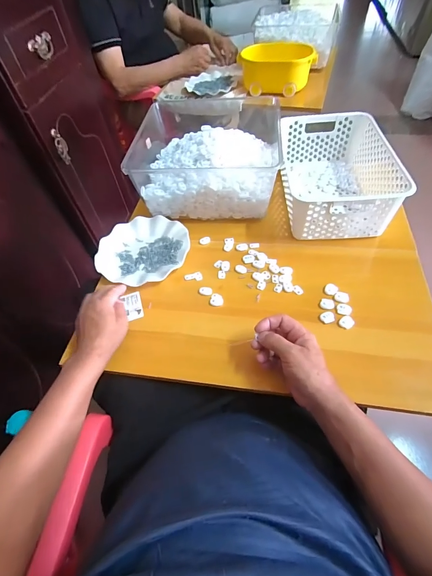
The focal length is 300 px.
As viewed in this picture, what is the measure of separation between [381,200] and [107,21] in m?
1.169

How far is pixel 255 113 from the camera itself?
1227mm

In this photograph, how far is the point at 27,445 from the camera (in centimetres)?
34.4

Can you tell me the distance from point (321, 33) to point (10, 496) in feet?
4.759

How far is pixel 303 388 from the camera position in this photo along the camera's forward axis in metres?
0.368

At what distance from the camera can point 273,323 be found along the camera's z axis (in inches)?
16.86

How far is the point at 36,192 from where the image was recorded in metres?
0.770

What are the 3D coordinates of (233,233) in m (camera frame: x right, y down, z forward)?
(0.036, -0.116, 0.639)

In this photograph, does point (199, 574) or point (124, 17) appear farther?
point (124, 17)

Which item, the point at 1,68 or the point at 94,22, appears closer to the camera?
the point at 1,68

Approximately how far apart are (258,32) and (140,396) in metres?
1.247

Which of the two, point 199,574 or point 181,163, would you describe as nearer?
point 199,574

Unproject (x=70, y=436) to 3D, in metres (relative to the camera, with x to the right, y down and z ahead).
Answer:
(-0.186, 0.190, 0.384)

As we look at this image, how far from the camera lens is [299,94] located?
973mm

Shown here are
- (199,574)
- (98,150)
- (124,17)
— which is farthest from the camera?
(124,17)

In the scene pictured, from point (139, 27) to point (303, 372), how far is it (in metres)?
1.418

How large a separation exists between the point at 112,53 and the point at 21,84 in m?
0.568

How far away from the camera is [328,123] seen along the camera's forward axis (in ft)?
2.266

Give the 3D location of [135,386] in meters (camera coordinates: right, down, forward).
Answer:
(-0.125, 0.152, 0.463)

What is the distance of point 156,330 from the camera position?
0.506 meters

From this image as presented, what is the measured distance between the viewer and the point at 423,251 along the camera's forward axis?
72.79 inches

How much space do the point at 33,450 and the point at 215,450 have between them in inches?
8.18

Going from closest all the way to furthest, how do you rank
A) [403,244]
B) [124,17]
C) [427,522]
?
[427,522], [403,244], [124,17]
